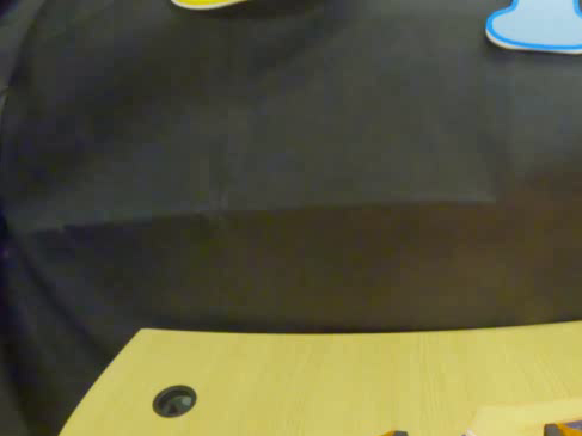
Camera distance of the surface at <285, 335> (m)? Digits only.
0.510
Which object has the greater depth, the table at <250, 401> or the surface at <329, 430>?
table at <250, 401>
how far apart the surface at <285, 335> and the table at <250, 401>
[m] Digits only.
0.136
Measure how far the surface at <329, 430> and the surface at <263, 7> are from each other. [m] Digits only.
0.551
i need the depth for the surface at <552, 435>
[m] Digits only.
0.091
Say the depth of the surface at <477, 34>. [m] Digits only.
0.346
Where along the depth axis is the surface at <380, 63>, counting from the camera (m)? Digits only.
0.396
Depth estimate for the surface at <341, 274>, please. [m] Digits only.
0.462
